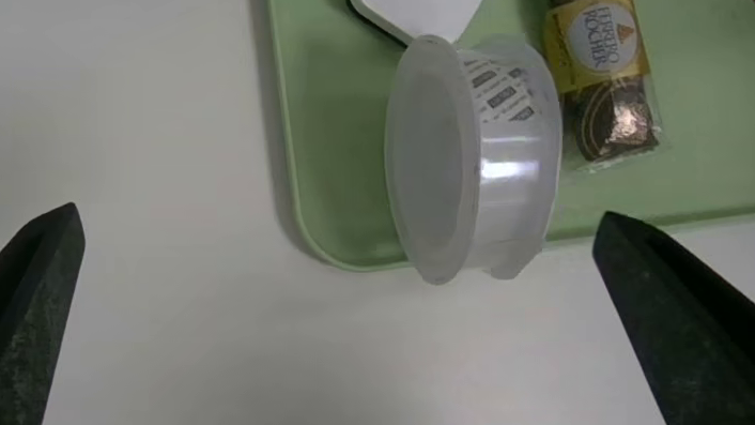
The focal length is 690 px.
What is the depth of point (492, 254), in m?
0.288
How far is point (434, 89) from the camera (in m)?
0.283
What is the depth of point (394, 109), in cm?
31.6
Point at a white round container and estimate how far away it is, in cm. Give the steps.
Location: (473, 115)
Opposite edges: (470, 267), (476, 48)
Size in pixels = √((476 − 470)² + (267 − 48)²) = 219 px
True size ≈ 8.7 cm
Distance from the camera = focal length × true size / size in pixels = 690 × 8.7 / 219 = 27.4 cm
